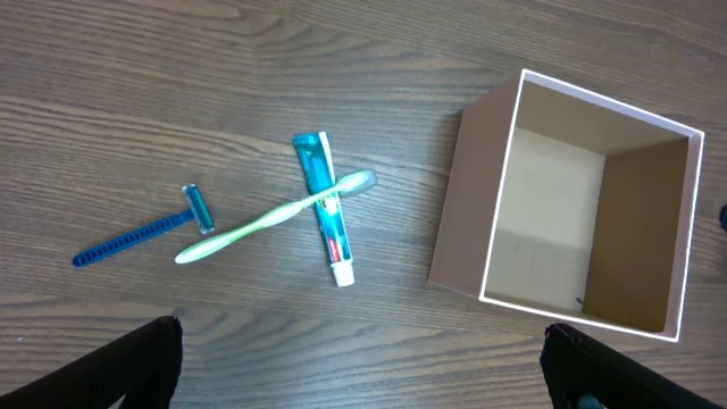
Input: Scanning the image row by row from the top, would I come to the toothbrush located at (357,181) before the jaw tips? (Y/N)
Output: Y
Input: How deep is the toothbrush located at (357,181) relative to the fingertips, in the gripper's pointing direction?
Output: 0.246 meters
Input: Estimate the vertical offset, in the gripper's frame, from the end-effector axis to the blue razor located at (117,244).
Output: 0.093 meters down
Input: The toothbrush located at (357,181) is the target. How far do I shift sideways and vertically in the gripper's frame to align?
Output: 0.007 meters to the left and 0.058 meters down
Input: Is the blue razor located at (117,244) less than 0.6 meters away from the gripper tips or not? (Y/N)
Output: Y
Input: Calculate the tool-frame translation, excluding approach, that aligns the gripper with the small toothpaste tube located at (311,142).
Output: 0.050 meters to the left and 0.028 meters down
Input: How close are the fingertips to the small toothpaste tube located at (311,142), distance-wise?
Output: 0.276 meters
